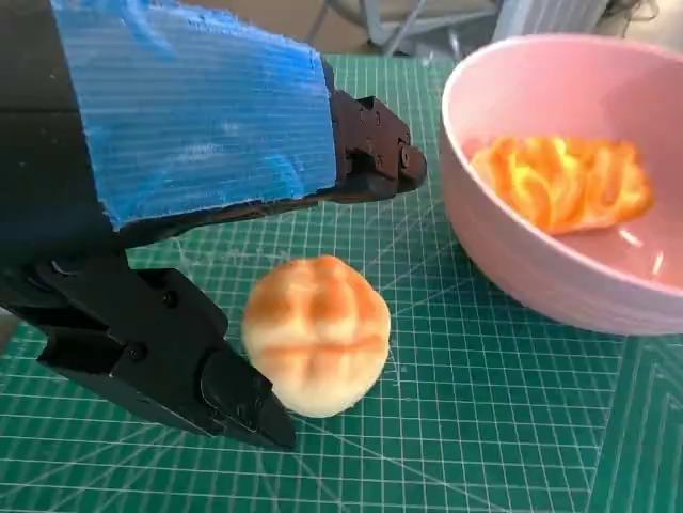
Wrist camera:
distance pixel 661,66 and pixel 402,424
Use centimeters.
~26.2 centimeters

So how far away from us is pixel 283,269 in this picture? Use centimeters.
~19.2 centimeters

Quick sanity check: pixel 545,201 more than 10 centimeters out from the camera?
yes

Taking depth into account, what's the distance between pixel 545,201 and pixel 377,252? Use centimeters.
~10.1 centimeters

